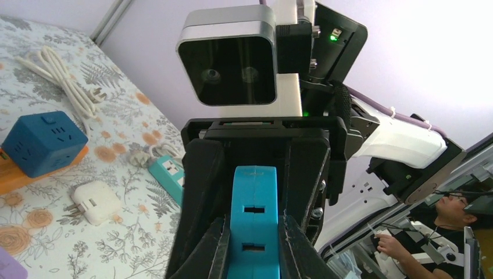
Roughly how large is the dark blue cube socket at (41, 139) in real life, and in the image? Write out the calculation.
True size ≈ 8.6 cm
Edges: (20, 116), (66, 166)
Size in the image = √((66 − 20)² + (166 − 116)²) = 68 px
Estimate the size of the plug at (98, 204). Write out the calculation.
True size ≈ 6.9 cm
Edges: (74, 192), (116, 213)
Size in the image = √((116 − 74)² + (213 − 192)²) = 47 px
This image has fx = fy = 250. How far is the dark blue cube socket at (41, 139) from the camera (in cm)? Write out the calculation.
Depth = focal length × true size / size in the image = 250 × 8.6 / 68 = 31.6 cm
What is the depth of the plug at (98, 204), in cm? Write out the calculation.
Depth = focal length × true size / size in the image = 250 × 6.9 / 47 = 36.7 cm
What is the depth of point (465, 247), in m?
0.61
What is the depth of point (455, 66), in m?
0.67
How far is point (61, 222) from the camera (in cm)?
34.6
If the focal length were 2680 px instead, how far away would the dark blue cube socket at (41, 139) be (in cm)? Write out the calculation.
Depth = focal length × true size / size in the image = 2680 × 8.6 / 68 = 338.9 cm
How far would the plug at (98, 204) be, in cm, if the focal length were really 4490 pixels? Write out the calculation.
Depth = focal length × true size / size in the image = 4490 × 6.9 / 47 = 659.2 cm
